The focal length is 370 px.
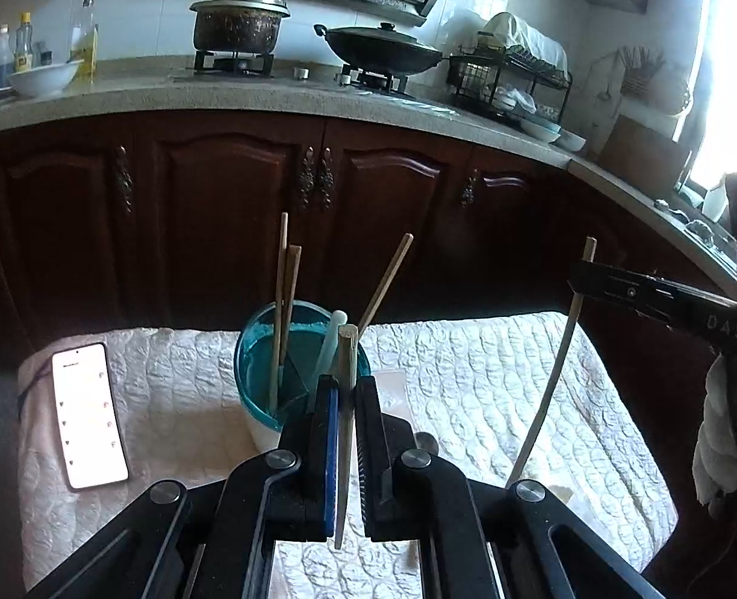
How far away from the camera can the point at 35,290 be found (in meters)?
0.62

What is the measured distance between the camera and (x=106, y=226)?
62.7 cm

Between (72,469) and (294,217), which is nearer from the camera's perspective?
(72,469)

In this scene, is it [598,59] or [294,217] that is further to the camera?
[598,59]

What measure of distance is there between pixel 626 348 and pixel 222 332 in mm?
960

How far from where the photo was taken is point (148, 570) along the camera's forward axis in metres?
0.04

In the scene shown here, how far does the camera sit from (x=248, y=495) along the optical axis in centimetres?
6.5

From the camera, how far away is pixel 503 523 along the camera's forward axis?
0.216ft

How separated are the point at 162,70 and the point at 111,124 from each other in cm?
34.1

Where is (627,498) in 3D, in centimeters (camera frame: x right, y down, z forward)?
(36.5, 27.0, 36.7)

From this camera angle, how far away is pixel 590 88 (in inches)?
48.68

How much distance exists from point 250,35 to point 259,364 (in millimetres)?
726

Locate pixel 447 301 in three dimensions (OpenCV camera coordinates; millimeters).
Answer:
(248, 4, 1147)

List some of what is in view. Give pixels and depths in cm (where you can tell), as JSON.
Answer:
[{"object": "wooden chopstick", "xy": [347, 419]}, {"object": "teal utensil cup", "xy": [261, 370], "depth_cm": 31.4}, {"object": "lit phone", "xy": [90, 416], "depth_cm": 27.8}, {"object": "pale spoon handle", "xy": [332, 334]}, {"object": "white quilted table", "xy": [469, 376], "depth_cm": 47.4}]

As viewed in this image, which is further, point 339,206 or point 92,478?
point 339,206

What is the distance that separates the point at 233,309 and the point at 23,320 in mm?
598

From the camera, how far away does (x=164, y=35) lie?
782 mm

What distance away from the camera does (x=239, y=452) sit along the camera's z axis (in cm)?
33.3
